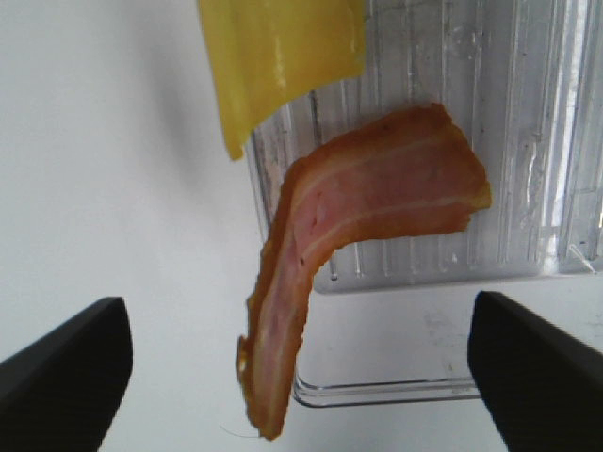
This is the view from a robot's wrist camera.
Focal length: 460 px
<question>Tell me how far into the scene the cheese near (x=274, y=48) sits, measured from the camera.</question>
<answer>From where the picture was taken, the cheese near (x=274, y=48) is about 11.8 centimeters away.</answer>
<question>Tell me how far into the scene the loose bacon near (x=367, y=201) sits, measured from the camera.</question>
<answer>From where the picture was taken, the loose bacon near (x=367, y=201) is about 16.8 centimeters away.</answer>
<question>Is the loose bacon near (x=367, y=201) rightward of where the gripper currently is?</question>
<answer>yes</answer>
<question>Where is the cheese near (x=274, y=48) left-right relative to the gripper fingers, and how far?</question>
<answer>Centering the tool tip on the cheese near (x=274, y=48) calls for a sideways translation of 0.6 centimeters left.</answer>
